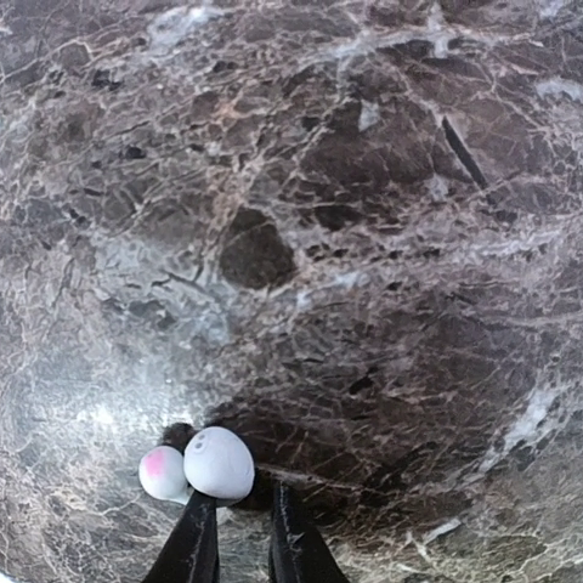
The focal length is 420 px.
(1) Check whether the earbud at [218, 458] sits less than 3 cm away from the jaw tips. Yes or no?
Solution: Yes
